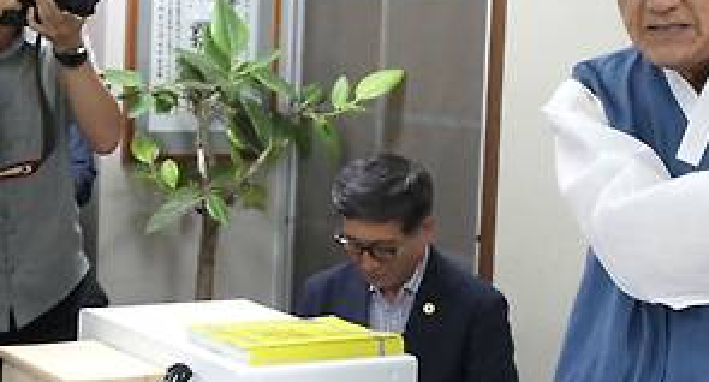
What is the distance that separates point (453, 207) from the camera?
3887 mm

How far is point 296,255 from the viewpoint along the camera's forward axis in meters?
4.50

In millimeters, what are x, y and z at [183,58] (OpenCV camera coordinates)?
(-458, -355, 4040)

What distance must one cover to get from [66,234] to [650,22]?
1779 millimetres

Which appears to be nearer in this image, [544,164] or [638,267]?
[638,267]

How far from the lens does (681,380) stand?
62.1 inches

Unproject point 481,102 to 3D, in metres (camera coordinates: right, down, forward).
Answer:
(0.32, -0.22, 3.79)

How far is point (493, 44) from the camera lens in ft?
12.1

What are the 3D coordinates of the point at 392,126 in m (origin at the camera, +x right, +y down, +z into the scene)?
(0.10, -0.18, 4.10)

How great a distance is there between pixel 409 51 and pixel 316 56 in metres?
0.45

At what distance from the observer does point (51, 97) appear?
306 centimetres

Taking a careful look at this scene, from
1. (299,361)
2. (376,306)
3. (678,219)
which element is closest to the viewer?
(678,219)

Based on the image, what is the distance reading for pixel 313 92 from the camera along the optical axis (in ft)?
13.8

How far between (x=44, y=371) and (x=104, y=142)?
111 cm

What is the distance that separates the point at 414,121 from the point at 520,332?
0.70 metres

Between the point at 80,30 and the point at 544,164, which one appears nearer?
the point at 80,30

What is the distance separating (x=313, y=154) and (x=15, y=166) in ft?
4.95

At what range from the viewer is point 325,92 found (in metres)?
4.34

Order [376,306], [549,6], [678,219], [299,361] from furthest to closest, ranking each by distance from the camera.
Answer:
[549,6], [376,306], [299,361], [678,219]

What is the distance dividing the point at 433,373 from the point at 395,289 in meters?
0.17

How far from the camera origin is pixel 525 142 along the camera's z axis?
11.8 feet

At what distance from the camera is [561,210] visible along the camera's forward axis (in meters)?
3.49

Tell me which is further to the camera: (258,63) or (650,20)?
(258,63)
